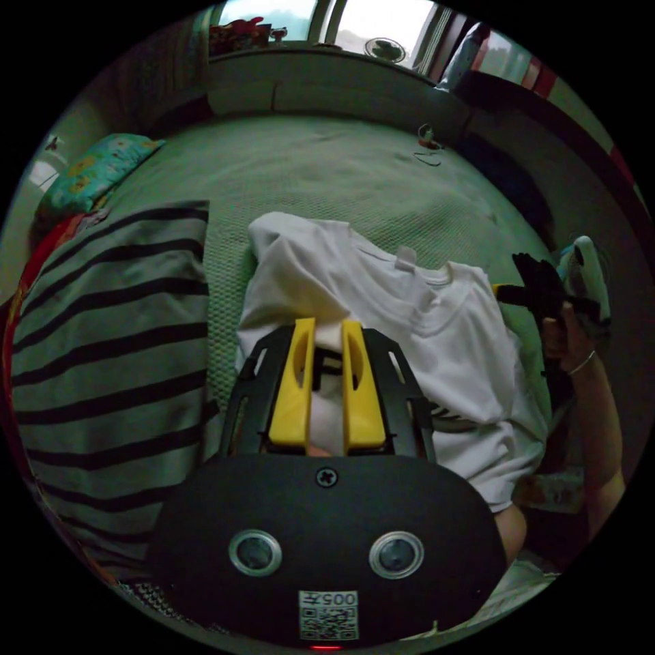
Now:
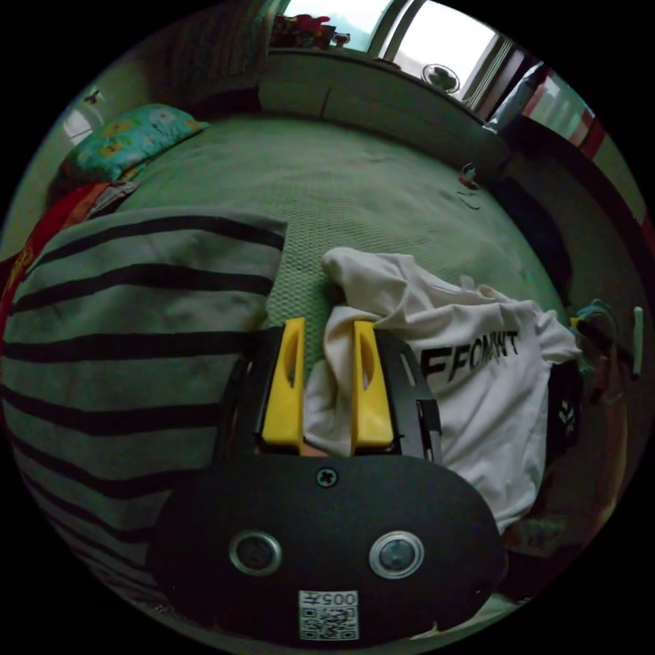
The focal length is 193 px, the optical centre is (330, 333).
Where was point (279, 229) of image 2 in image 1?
[202, 206]
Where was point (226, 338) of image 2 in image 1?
[158, 285]
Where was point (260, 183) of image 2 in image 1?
[210, 181]
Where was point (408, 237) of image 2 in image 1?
[351, 196]
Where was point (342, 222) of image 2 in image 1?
[283, 196]
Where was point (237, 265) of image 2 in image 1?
[168, 237]
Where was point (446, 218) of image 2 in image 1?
[398, 176]
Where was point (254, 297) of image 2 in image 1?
[180, 255]
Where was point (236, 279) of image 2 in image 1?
[167, 246]
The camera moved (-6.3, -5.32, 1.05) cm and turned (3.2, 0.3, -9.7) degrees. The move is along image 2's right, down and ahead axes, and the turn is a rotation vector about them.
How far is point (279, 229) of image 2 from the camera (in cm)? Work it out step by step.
Match in image 1: (202, 206)
Lens distortion: too large to triangulate
Depth by eye ≈ 13.4 cm
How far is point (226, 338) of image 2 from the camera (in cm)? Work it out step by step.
Match in image 1: (158, 285)
Lens distortion: too large to triangulate
Depth by eye ≈ 9.7 cm
